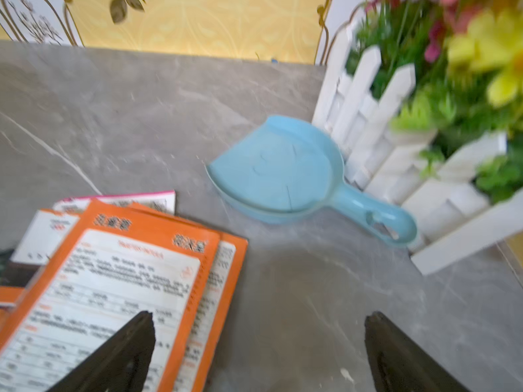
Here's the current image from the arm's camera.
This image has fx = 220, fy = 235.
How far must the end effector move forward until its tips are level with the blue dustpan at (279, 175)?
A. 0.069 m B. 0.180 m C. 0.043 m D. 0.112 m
B
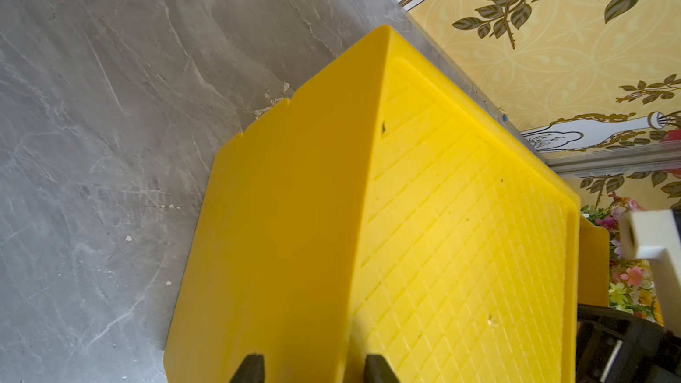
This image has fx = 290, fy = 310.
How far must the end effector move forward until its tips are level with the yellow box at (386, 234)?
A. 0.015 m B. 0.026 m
B
